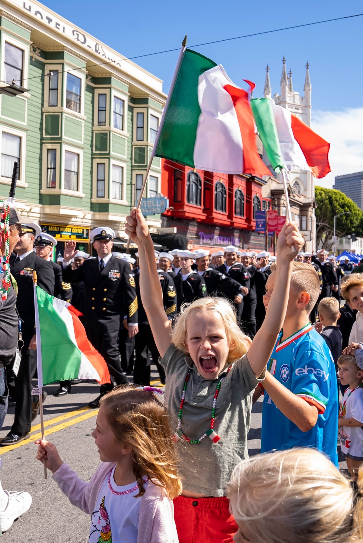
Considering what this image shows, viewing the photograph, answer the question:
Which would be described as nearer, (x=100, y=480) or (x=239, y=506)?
(x=239, y=506)

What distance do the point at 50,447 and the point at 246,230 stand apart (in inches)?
1639

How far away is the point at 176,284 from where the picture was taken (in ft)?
33.6

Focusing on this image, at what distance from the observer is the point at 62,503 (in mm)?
3902

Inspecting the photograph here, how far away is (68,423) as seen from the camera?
591cm

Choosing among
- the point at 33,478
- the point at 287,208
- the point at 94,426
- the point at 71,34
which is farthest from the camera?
the point at 71,34

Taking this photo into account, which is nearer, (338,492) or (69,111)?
(338,492)

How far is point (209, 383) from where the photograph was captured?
2205 millimetres

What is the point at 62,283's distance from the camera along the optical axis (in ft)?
28.4

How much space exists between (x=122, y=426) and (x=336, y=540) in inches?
39.7

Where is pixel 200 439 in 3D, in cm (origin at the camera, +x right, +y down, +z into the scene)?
(8, 71, 213)

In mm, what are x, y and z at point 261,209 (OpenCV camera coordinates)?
(7182, -5628, 45312)

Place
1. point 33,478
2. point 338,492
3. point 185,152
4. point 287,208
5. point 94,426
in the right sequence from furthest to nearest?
point 94,426, point 33,478, point 185,152, point 287,208, point 338,492

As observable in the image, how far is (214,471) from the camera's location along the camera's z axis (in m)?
2.09

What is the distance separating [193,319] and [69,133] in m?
22.1

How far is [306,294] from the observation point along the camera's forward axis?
8.30 ft

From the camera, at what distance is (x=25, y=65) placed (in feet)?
65.6

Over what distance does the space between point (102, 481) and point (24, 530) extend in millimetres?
1860

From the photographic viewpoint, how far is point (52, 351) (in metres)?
3.02

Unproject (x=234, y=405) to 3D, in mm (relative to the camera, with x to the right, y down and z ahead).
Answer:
(228, 578, 2168)

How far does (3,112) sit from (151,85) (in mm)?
10679

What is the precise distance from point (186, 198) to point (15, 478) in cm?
2877

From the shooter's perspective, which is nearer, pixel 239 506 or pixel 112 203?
pixel 239 506
